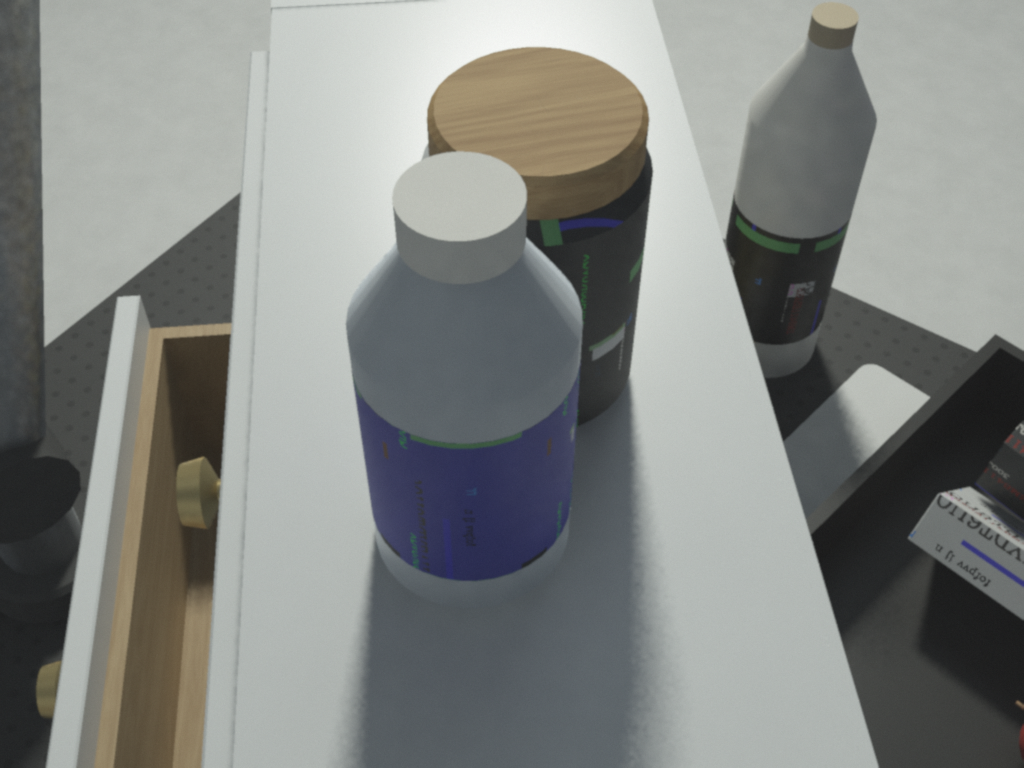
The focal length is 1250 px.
Q: Find the distance between the bottle at (799, 189) and the camera. Answer in centimetres. Return JSON.
A: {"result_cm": 87.0}
Q: Does point (923, 241) appear closer to the camera than point (864, 342) in this picture? Return JSON.
A: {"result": false}
Q: Between point (125, 606) and point (979, 338), which is at greater depth? Return JSON.
A: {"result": "point (979, 338)"}
Q: So how far away from us is point (919, 667) in this picture (centimetres)? Return JSON.
A: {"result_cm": 84.7}
Q: what is distance of point (43, 483) to the camera
Answer in centimetres. Return JSON.
A: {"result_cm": 78.5}
Q: Is point (191, 74) less than 110cm away from where the picture was taken? Return JSON.
A: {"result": false}
